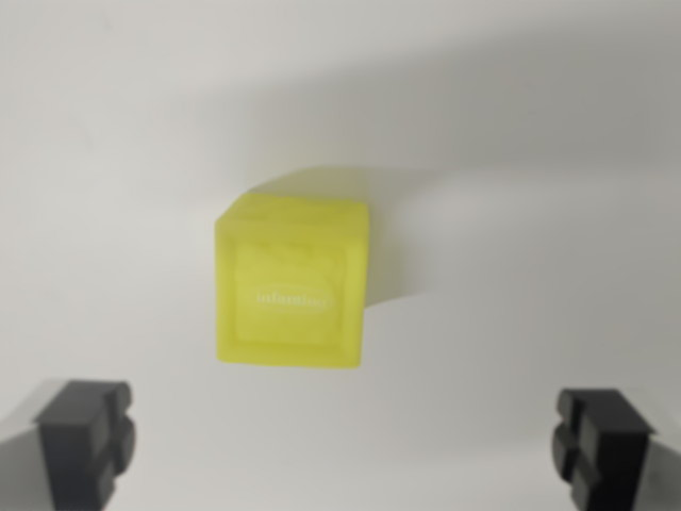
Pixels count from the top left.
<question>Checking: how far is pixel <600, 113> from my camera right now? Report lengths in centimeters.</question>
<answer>22.5 cm</answer>
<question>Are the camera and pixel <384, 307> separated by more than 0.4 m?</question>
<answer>No</answer>
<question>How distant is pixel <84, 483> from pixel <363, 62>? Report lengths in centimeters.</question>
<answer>18.2 cm</answer>
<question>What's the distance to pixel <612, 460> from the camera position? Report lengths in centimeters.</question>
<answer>9.1 cm</answer>
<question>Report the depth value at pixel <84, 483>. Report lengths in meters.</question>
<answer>0.090 m</answer>
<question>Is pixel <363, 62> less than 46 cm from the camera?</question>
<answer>Yes</answer>
